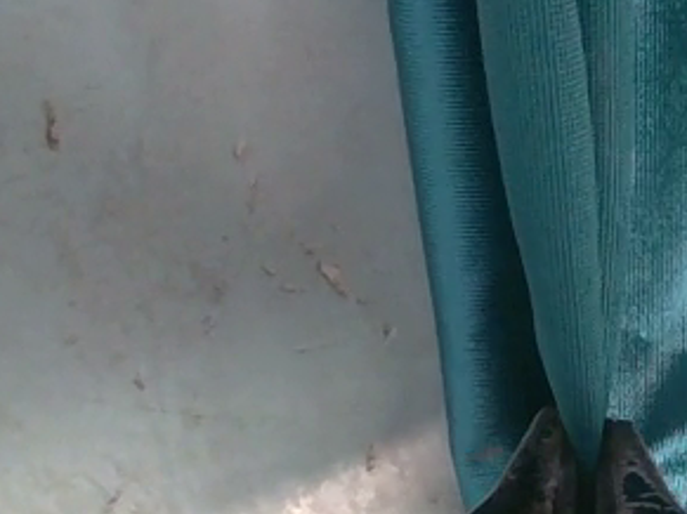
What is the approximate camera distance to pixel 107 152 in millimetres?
138

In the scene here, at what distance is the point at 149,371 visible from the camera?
0.146 m

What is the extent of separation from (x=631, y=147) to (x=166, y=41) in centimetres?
6.2

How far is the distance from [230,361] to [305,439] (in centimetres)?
1.6

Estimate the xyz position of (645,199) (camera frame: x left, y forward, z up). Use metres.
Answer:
(-0.044, 0.144, 0.009)

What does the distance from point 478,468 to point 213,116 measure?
0.062 m

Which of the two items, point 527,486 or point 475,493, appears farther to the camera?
point 475,493

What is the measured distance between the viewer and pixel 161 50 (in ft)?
0.446

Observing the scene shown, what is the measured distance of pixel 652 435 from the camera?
0.496 feet

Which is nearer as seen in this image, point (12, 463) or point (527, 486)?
point (527, 486)

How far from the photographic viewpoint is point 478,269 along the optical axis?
140mm

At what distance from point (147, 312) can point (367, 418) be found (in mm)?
34

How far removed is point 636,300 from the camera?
0.147 meters

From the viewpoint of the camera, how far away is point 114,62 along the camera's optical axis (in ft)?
0.444

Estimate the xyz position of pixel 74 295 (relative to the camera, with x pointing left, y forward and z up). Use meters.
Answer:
(0.033, 0.142, -0.005)

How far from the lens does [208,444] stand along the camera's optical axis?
0.494ft

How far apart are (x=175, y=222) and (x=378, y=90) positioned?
0.104ft

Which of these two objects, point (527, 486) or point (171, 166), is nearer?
point (527, 486)

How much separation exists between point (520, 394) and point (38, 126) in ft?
0.231

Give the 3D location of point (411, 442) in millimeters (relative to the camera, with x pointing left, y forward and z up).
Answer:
(-11, 157, -28)

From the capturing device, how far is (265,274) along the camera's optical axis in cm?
14.6
